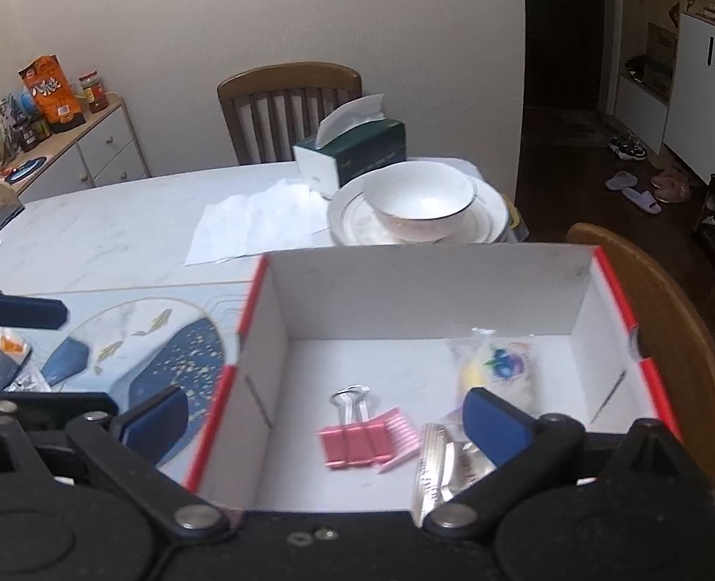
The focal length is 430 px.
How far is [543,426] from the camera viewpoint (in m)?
0.09

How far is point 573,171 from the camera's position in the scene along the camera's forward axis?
209.1cm

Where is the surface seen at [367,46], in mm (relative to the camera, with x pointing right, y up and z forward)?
(38, 711, 1132)

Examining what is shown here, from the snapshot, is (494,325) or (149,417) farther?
(494,325)

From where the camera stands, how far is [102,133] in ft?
3.70

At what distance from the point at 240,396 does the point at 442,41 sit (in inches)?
47.16

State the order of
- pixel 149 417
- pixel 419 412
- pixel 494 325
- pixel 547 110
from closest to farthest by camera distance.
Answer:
pixel 149 417, pixel 419 412, pixel 494 325, pixel 547 110

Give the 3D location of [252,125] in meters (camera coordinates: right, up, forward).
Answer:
(-0.331, 0.531, 1.294)

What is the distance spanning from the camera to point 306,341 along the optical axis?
0.42m

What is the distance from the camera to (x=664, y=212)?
69.93 inches

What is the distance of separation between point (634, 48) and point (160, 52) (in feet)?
8.97

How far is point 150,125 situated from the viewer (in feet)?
4.24

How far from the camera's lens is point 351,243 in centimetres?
45.8

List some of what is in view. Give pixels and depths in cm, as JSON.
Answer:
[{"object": "tissue box", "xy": [355, 151], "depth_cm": 56.5}, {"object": "paper sheet", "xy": [256, 224], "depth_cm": 57.4}, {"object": "silvery brown wrapper", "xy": [445, 469], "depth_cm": 27.5}, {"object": "blue-patterned placemat", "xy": [174, 353], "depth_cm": 42.2}]

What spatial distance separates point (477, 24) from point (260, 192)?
904 mm

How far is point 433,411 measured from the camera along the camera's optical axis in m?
0.35

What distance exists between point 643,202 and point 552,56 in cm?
127.0

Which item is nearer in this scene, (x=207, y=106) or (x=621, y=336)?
(x=621, y=336)
